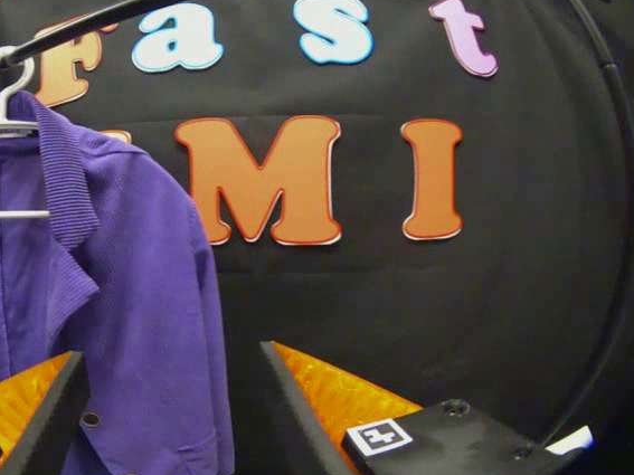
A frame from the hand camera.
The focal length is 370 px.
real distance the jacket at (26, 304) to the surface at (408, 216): 0.772 m.
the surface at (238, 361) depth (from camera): 0.828 m.
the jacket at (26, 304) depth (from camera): 0.279 m.
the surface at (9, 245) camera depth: 0.269 m.
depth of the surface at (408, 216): 0.836 m.
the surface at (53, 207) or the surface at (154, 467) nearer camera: The surface at (53, 207).
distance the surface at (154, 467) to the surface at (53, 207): 0.415 m.
